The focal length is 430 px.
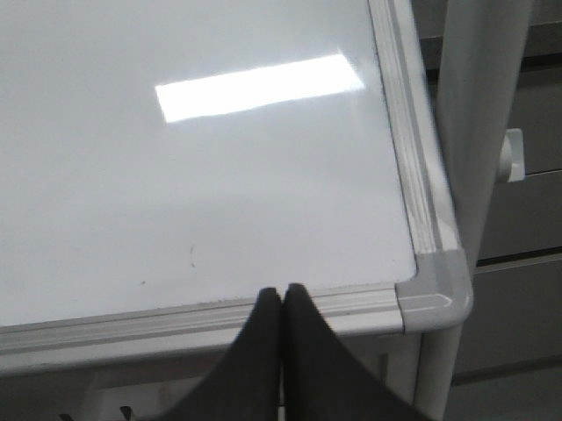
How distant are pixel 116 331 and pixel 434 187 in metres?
0.151

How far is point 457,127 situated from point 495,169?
26 mm

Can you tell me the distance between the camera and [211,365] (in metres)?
0.196

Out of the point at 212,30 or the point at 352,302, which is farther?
the point at 212,30

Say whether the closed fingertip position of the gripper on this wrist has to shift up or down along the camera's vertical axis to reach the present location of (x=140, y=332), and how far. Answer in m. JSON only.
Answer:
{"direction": "down", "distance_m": 0.023}

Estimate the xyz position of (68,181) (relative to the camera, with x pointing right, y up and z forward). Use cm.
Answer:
(-9.9, 0.9, 19.9)

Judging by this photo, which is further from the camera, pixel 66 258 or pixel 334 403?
pixel 66 258

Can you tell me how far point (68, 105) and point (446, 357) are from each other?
248mm

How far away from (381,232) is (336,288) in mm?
32

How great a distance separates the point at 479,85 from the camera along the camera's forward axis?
0.160 metres

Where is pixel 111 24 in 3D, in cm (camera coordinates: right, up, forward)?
(-8.5, 8.7, 21.3)

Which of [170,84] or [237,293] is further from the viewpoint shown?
[170,84]

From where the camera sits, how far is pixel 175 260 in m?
0.189

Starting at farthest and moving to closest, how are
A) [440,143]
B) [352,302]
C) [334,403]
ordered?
1. [440,143]
2. [352,302]
3. [334,403]

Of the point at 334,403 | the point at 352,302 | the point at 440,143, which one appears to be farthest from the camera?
the point at 440,143

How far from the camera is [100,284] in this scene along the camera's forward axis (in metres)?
0.187

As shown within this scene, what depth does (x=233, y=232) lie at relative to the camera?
192 mm

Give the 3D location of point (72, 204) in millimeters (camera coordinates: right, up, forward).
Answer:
(-96, -2, 196)

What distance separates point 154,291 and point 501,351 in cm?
80.6

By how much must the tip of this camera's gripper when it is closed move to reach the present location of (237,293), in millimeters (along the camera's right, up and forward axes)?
(-21, -8, 67)

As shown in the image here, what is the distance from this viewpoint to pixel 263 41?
21.2 centimetres

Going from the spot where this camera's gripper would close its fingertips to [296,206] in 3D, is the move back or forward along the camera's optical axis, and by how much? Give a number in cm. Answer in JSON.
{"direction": "forward", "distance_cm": 7.7}

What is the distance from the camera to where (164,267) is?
0.619 feet

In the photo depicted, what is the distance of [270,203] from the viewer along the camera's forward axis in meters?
0.195

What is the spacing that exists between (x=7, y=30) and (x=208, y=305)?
0.168m

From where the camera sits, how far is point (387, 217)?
192 mm

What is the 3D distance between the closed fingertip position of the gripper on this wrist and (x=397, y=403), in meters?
0.055
